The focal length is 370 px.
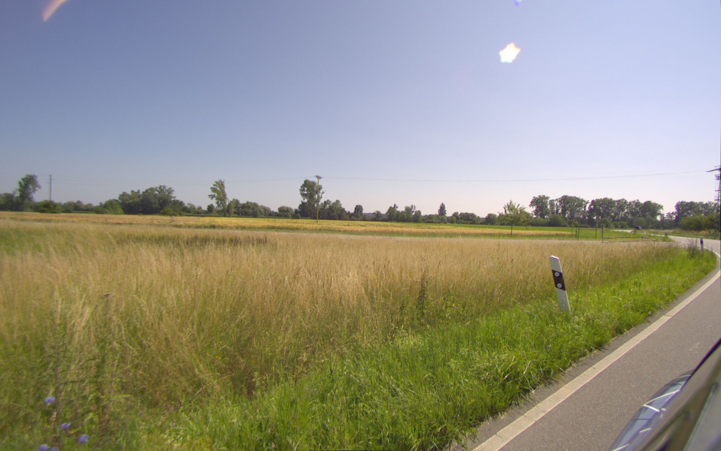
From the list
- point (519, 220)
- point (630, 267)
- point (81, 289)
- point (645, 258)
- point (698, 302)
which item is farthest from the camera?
point (519, 220)

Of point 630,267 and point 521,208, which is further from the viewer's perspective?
point 521,208

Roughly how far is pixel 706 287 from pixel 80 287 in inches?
505

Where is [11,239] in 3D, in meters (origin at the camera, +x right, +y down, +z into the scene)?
(-15.04, 0.76, 16.30)

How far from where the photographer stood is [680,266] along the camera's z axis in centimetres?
1250

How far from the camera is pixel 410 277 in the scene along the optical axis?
280 inches

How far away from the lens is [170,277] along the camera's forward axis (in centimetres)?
458

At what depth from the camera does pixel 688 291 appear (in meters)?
8.57

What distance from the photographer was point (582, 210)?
96.6 feet

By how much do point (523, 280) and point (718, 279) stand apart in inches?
289

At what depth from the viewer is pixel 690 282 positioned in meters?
9.35

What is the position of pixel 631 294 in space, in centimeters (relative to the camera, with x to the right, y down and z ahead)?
(527, 134, 713)

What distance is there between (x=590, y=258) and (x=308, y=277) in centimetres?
826

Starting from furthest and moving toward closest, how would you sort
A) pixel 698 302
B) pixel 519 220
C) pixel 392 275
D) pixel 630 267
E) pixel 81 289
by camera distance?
pixel 519 220
pixel 630 267
pixel 698 302
pixel 392 275
pixel 81 289

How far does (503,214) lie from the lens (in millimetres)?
44529

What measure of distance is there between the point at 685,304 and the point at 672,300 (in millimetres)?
322

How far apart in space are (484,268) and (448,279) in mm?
755

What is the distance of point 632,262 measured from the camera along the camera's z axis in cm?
1308

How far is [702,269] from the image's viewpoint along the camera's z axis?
12162 mm

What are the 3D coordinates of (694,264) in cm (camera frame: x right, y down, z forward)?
(1166, 144, 1285)

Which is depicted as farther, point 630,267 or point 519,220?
point 519,220

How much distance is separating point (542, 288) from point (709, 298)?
3.46 meters

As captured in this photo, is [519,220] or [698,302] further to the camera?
[519,220]
